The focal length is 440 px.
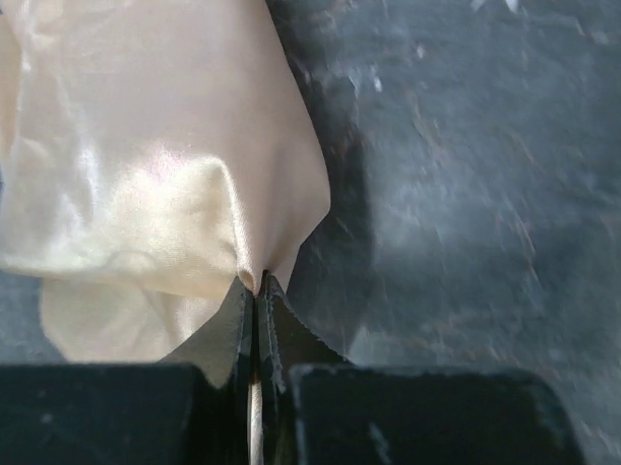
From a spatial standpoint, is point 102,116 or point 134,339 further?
point 134,339

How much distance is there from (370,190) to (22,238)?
180 mm

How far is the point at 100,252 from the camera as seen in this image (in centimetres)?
18.5

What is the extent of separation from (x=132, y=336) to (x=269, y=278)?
0.110m

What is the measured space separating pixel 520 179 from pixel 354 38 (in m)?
0.070

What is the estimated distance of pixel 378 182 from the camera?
15.1 centimetres

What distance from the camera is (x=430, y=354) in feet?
0.484

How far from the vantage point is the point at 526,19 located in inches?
4.99

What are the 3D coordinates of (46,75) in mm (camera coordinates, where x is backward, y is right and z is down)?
(-204, -131, -78)

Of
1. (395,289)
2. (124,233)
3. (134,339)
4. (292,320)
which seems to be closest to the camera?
(292,320)

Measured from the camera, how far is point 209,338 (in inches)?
3.51

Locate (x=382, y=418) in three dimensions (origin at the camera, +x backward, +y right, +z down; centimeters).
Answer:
(-3.3, 0.5, 1.4)

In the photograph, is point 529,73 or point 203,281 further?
point 203,281

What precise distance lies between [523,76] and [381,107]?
4.1cm

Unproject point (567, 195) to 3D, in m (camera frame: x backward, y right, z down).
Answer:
(-0.126, 0.068, -0.010)

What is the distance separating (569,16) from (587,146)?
3.4 centimetres

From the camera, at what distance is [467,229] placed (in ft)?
0.455

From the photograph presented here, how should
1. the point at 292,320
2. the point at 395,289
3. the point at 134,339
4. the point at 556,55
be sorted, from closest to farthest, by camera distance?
the point at 292,320 → the point at 556,55 → the point at 395,289 → the point at 134,339

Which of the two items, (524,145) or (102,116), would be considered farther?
(102,116)

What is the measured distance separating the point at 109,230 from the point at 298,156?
93mm

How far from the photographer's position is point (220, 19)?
0.510ft

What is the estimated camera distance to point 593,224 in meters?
0.124

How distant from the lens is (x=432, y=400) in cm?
3.4
